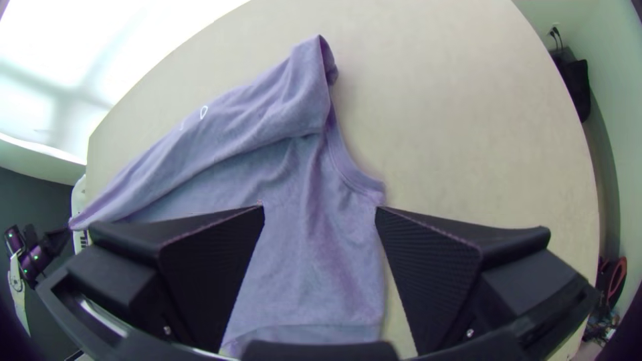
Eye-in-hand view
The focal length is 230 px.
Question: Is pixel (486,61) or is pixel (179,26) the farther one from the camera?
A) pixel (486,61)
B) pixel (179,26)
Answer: B) pixel (179,26)

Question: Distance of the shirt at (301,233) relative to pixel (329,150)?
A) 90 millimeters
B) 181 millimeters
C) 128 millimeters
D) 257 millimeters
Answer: A) 90 millimeters

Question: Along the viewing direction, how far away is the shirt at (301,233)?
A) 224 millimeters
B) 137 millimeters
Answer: A) 224 millimeters

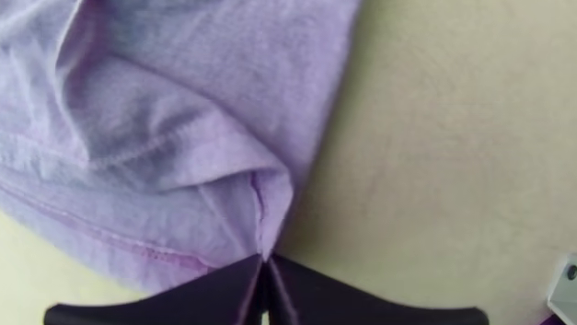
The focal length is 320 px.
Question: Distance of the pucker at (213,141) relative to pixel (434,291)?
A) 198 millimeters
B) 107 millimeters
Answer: B) 107 millimeters

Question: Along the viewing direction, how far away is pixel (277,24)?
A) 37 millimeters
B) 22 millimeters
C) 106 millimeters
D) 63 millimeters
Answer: C) 106 millimeters

